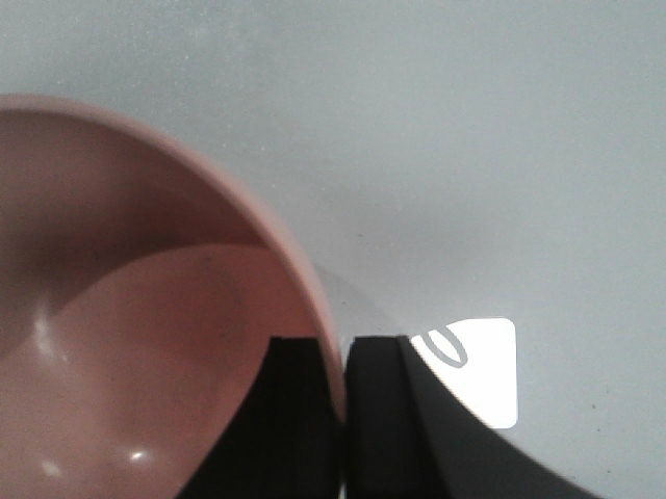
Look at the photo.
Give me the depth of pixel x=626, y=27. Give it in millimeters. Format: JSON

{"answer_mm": 189}

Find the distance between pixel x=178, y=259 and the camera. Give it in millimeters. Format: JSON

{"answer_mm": 166}

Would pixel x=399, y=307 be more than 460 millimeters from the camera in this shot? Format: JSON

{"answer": false}

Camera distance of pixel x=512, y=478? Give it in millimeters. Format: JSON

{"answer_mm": 67}

